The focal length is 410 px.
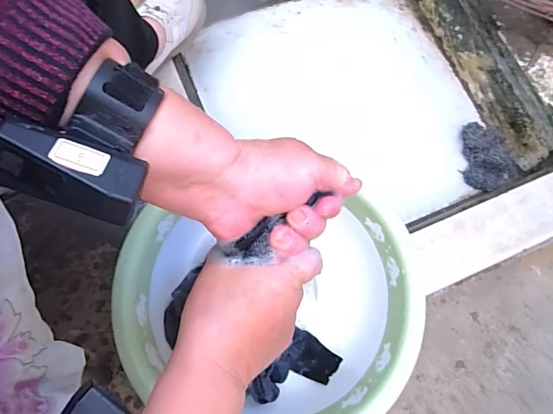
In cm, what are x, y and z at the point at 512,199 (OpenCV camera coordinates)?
(37.2, -1.2, 64.1)

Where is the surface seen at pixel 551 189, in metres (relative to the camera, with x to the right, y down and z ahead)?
(0.437, -0.027, 0.645)

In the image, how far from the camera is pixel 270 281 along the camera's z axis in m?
0.276

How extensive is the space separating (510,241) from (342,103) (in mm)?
417

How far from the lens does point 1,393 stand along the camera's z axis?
1.179 feet

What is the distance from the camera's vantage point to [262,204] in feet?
0.864

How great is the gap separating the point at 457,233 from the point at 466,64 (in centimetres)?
37.7

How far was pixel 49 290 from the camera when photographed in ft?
2.250

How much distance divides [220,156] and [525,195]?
0.582 m

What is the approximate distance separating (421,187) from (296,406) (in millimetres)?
470

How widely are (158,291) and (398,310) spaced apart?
0.304m

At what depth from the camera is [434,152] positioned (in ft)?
2.615

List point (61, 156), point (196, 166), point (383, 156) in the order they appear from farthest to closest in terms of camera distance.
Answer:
point (383, 156) → point (196, 166) → point (61, 156)

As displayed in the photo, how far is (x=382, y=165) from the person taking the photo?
81.1 centimetres

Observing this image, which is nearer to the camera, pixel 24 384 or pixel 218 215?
pixel 218 215

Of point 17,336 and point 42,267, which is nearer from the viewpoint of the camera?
point 17,336

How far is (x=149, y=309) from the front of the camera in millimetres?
505

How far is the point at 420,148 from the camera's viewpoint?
31.69 inches

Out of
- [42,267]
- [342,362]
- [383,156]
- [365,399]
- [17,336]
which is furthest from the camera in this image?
[383,156]

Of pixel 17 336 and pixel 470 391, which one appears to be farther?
pixel 470 391

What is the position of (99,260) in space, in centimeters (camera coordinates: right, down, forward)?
(-30.7, 9.2, 70.3)

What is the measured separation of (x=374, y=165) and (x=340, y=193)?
0.542 metres

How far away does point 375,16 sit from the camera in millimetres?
865
